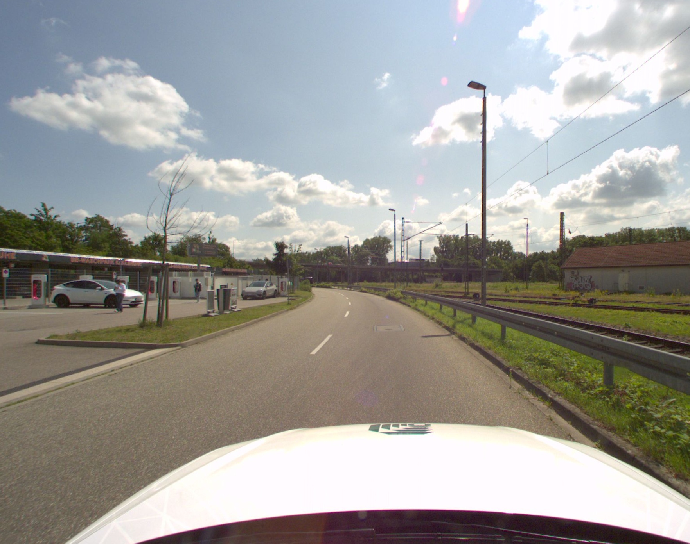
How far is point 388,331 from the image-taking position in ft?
37.9

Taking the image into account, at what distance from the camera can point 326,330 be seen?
12.7 m

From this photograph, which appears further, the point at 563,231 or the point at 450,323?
the point at 563,231

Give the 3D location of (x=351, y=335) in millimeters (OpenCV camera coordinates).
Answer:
(253, 1823, 11055)

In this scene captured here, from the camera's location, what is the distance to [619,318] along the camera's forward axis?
14.2m

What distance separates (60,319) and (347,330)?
1304cm

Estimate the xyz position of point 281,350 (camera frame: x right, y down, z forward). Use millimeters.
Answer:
(-1398, 1799, 8956)

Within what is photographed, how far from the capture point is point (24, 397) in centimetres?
611

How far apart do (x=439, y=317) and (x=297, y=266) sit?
112 ft

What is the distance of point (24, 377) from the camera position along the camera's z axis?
23.9 feet

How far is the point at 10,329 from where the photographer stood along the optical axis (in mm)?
14603

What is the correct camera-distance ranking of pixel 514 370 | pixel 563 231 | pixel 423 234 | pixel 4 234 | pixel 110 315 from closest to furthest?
pixel 514 370 → pixel 110 315 → pixel 423 234 → pixel 563 231 → pixel 4 234

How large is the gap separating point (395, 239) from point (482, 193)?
29514mm

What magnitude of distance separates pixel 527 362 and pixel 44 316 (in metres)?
20.6

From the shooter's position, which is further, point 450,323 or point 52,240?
point 52,240

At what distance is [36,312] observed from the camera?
21259mm

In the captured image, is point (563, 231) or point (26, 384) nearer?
point (26, 384)

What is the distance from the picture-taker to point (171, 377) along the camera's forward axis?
674 centimetres

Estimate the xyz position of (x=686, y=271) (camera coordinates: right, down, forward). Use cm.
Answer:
(3864, -8, 3805)

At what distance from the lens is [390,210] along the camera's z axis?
45852mm

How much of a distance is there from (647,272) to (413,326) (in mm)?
44688

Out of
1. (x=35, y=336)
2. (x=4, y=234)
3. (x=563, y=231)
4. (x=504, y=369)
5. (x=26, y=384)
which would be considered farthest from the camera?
(x=4, y=234)

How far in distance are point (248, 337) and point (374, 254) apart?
57.1m
